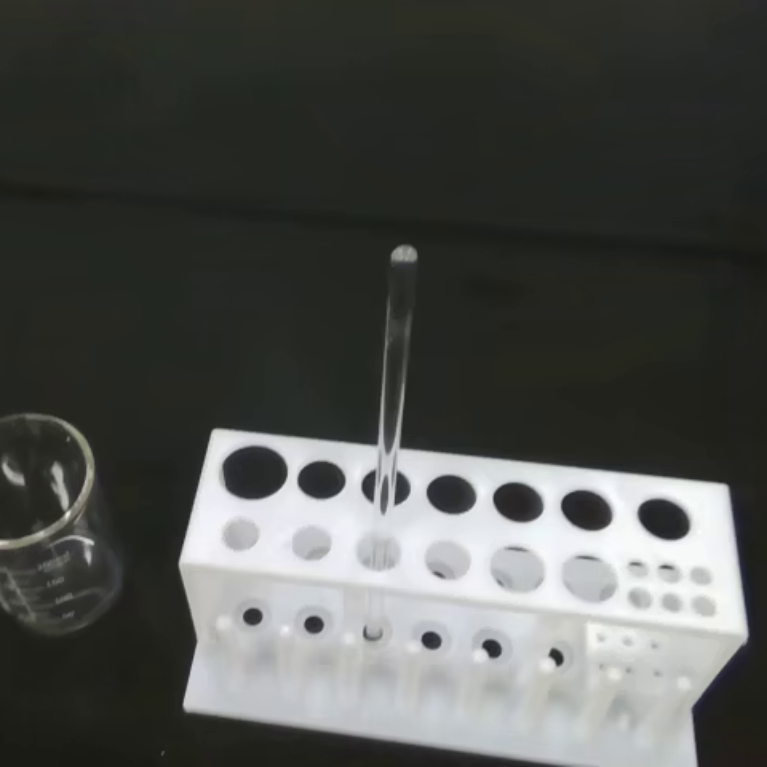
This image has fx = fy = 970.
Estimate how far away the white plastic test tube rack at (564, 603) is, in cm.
38.5
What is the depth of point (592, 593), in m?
0.402
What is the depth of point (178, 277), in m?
0.628
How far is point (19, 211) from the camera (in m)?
0.669
